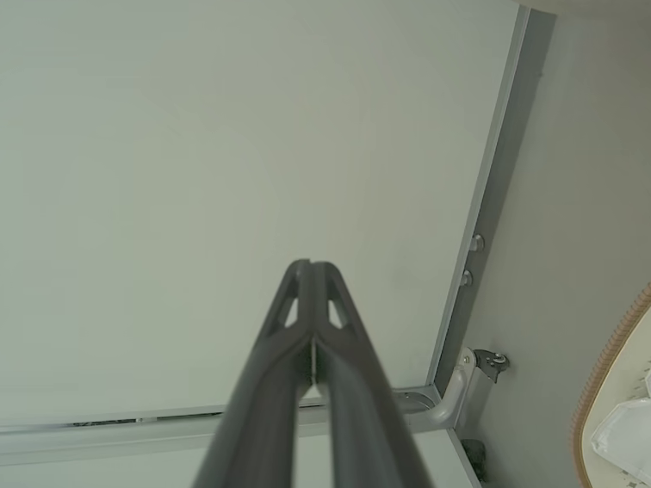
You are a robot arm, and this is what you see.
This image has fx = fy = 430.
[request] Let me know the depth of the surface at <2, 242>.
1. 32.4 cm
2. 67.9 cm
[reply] 2.
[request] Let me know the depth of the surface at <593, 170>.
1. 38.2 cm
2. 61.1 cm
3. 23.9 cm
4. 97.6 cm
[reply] 2.
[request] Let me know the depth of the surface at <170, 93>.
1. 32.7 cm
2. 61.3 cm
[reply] 2.
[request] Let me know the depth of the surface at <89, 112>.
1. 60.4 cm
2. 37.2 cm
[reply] 1.
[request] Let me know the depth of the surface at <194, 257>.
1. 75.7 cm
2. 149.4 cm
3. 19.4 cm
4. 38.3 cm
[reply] 1.
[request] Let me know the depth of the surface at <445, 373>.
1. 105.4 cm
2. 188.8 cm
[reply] 1.
